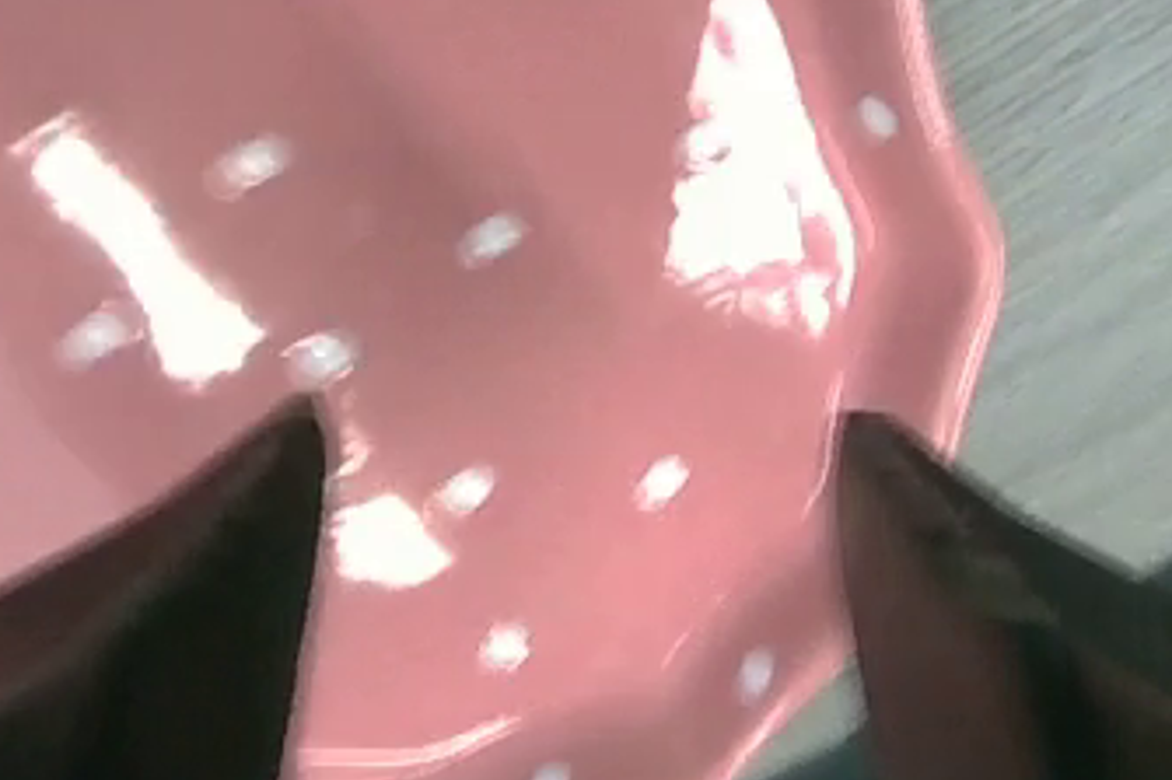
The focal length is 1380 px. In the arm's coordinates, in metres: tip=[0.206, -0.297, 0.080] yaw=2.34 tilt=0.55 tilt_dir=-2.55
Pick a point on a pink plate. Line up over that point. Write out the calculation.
Pink plate: at (173, 12)
Where the gripper would land: (547, 246)
Gap right in the picture: about -0.052 m
Gap up in the picture: about 0.037 m
Picture right, in the arm's axes = (cos(yaw), sin(yaw)) = (cos(2.34), sin(2.34)) = (-0.696, 0.718)
Picture up, in the arm's axes = (-sin(yaw), cos(yaw)) = (-0.718, -0.696)
Move = gap right * picture right + gap up * picture up = -0.052 * (-0.696, 0.718) + 0.037 * (-0.718, -0.696) = (0.010, -0.063) m
New position = tip + move = (0.206, -0.297) + (0.010, -0.063) = (0.216, -0.360) m
Length of the move = sqrt(0.010^2 + (-0.063)^2) = 0.064 m
Lined up to begin with (within 0.02 m)? 0.064 >= 0.02, so no
